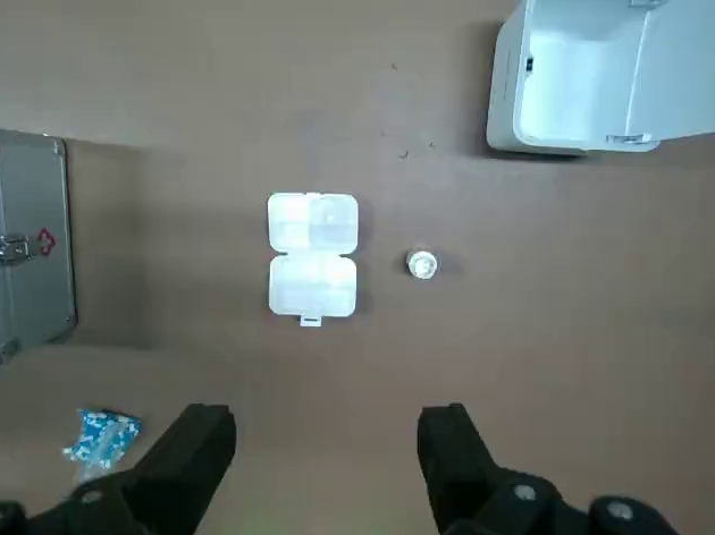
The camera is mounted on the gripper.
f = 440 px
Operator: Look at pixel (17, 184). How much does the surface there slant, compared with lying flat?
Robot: 88 deg
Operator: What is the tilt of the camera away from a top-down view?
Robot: 11 deg
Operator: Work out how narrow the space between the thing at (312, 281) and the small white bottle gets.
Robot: 6 cm
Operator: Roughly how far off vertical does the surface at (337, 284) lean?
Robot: 82 deg
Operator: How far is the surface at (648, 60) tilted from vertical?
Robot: 2 deg
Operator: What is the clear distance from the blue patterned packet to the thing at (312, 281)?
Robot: 26 cm
